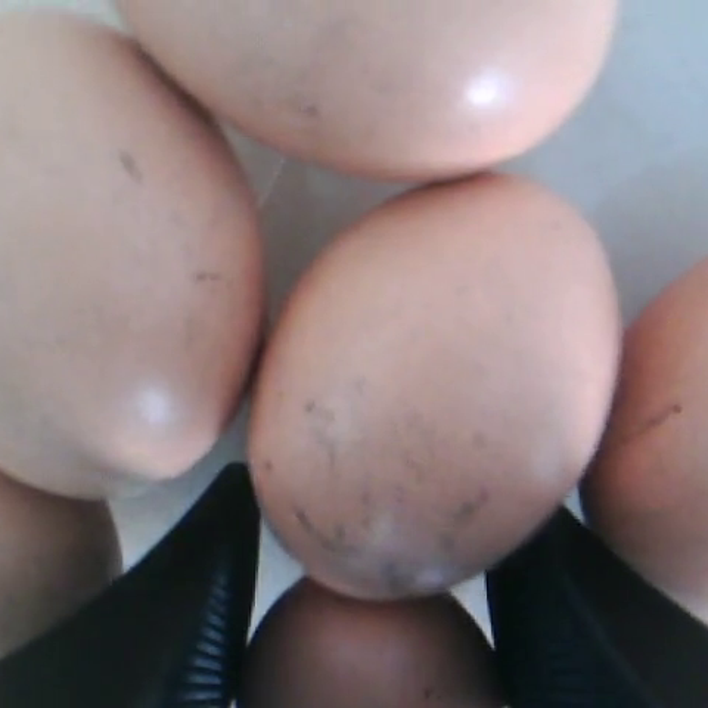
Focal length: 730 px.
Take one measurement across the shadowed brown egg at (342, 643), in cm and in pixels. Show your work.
Real size ≈ 3.1 cm
Edge pixels: (251, 643), (487, 643)
Size in pixels = 487 - 251 = 236 px
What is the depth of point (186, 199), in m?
0.078
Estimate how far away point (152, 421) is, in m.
0.083
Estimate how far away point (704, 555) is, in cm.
8.4
